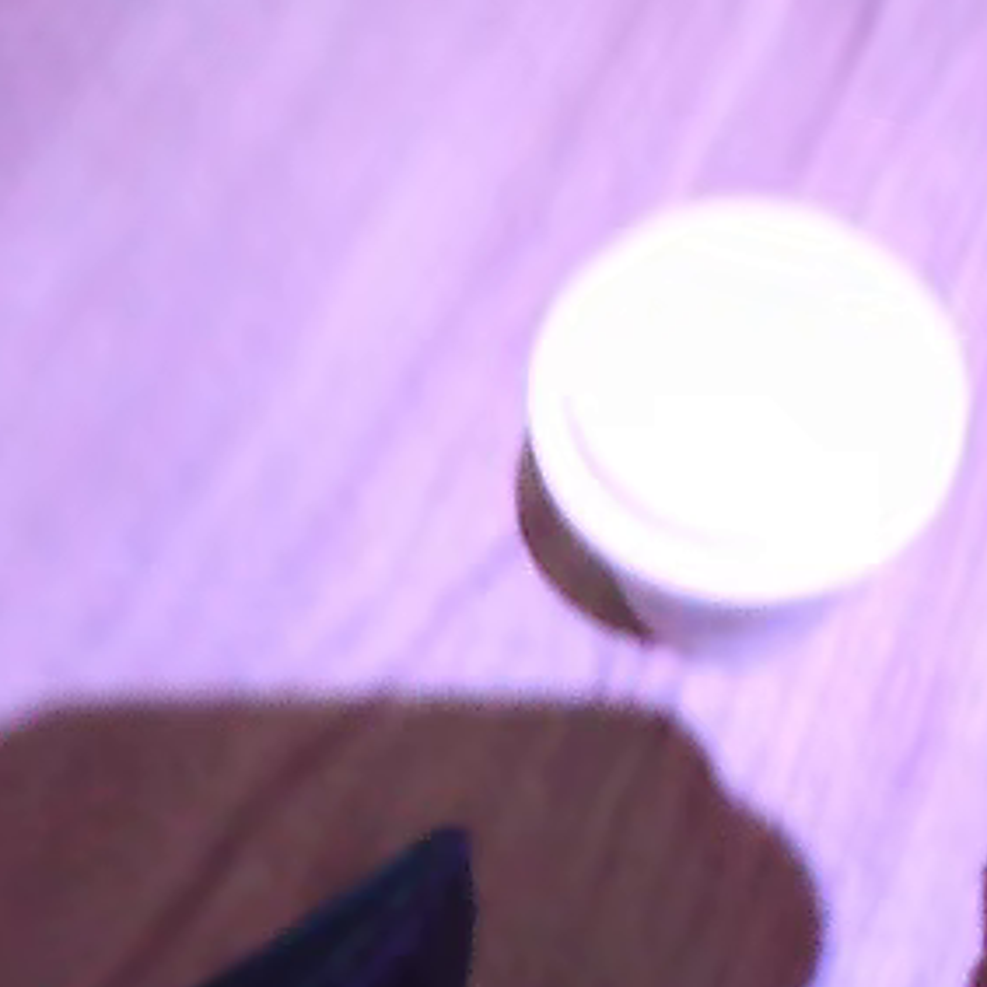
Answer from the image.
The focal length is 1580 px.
How wide is the capsule @ (747, 414), for grasping purposes?

~38 millimetres

